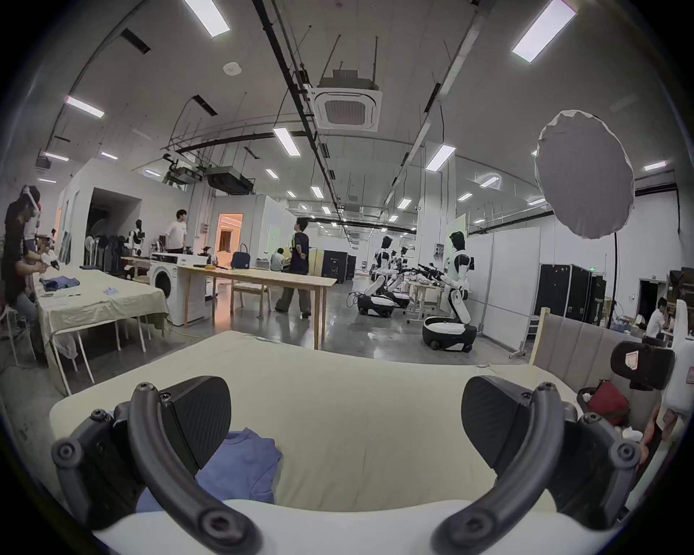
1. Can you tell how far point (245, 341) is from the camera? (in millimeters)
1018 millimeters.
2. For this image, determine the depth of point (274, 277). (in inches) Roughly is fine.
72 inches.
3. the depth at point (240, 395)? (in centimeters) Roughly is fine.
57 centimeters.
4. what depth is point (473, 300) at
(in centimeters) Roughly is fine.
324 centimeters.
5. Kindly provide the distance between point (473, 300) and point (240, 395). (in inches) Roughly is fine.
148 inches.
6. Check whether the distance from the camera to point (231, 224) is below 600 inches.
Yes.
